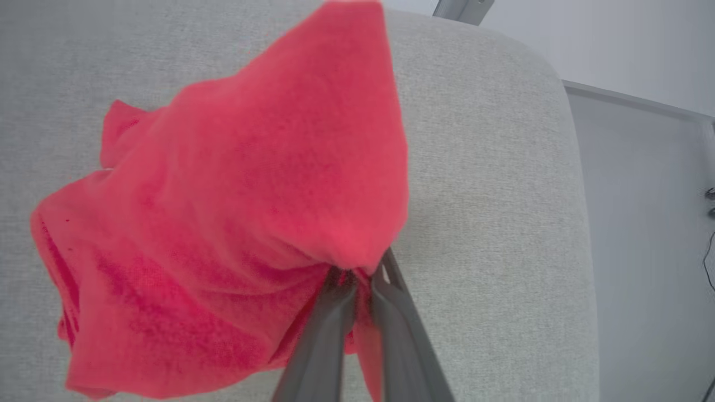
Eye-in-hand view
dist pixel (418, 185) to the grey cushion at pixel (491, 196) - 71 mm
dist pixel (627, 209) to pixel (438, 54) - 707 mm
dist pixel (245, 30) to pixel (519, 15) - 530 mm
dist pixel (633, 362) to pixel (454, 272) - 721 mm
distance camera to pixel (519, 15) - 513 mm
